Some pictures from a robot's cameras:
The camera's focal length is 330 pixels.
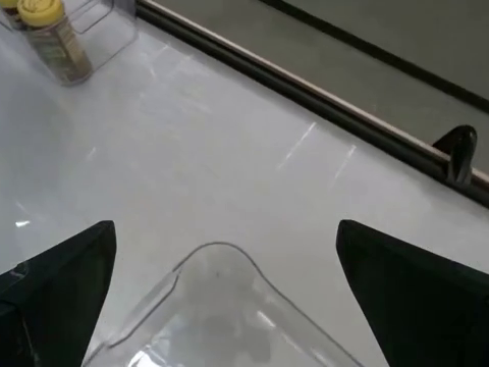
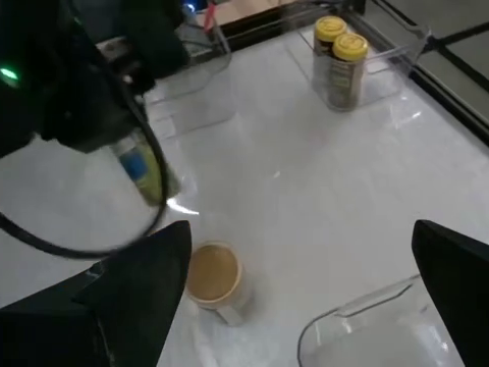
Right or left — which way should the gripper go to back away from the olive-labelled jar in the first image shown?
right
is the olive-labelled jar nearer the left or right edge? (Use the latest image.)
right
